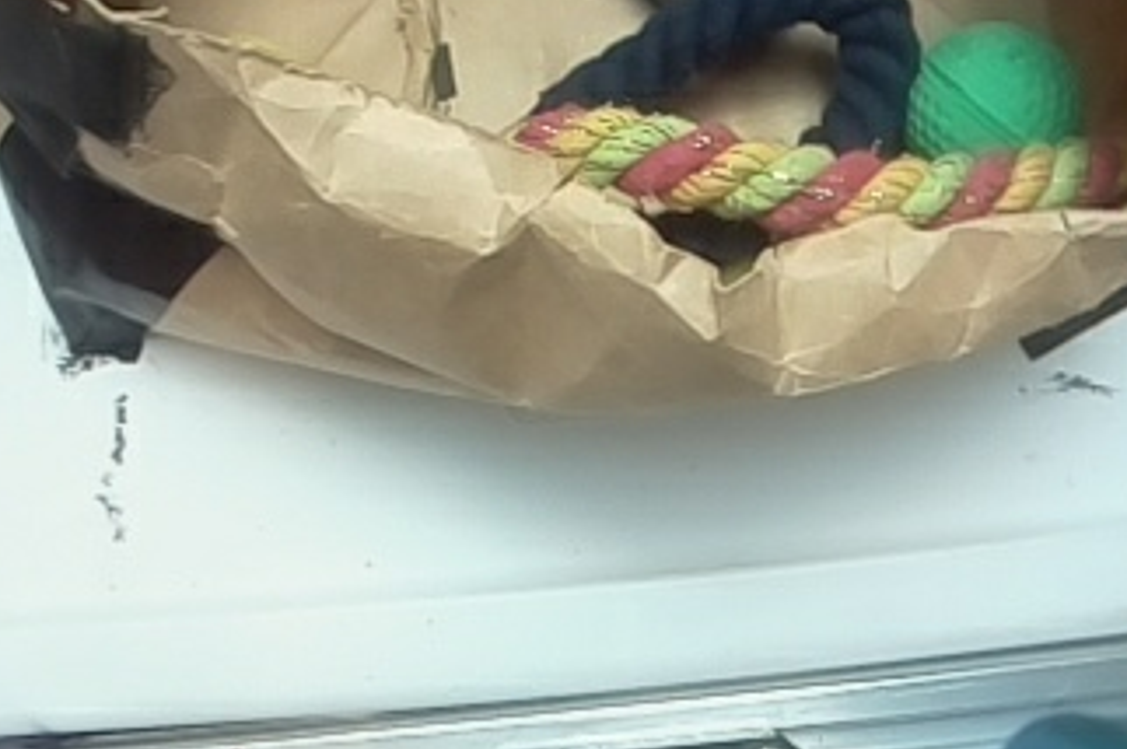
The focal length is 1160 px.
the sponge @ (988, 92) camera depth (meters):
0.25
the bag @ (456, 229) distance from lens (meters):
0.17
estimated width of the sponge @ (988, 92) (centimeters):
4
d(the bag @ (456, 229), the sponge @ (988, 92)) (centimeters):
15
